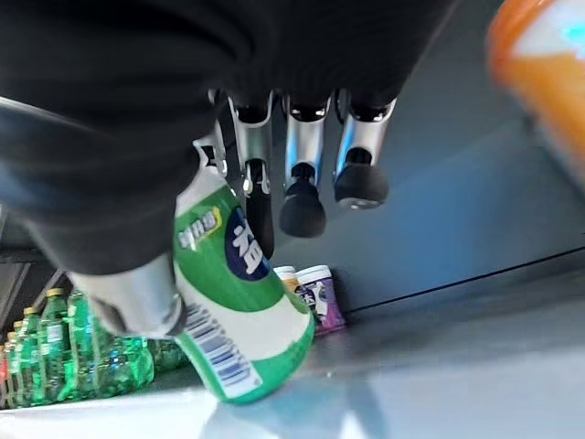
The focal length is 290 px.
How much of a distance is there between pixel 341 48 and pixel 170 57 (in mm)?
37

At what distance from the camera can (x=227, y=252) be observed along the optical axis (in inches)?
3.78

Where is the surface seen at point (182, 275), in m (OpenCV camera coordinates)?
(-0.031, 0.013, 0.092)

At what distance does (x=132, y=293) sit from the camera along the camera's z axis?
75 millimetres

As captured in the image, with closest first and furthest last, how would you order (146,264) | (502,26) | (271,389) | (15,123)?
(15,123), (146,264), (271,389), (502,26)

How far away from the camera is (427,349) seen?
108mm

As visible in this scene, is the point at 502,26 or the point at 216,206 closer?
the point at 216,206

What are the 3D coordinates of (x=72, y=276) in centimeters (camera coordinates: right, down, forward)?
(-4.9, 1.0, 6.9)

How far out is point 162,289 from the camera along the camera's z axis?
0.263ft

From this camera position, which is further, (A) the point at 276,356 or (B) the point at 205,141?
(B) the point at 205,141

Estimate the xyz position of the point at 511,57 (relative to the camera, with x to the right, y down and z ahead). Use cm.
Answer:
(10.9, -8.3, 13.4)

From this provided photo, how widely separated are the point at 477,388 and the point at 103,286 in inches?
3.62

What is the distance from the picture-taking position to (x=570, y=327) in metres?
0.082

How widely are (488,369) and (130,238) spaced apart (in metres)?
0.093

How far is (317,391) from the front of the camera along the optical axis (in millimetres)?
95

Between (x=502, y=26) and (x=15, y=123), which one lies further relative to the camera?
(x=502, y=26)

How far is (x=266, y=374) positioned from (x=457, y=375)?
5.7cm

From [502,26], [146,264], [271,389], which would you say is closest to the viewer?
[146,264]

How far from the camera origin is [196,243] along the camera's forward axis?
92 mm

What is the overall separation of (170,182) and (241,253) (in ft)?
0.139

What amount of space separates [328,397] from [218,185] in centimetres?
7.6

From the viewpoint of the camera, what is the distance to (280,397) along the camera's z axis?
9.7 centimetres

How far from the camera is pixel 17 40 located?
3.7 cm
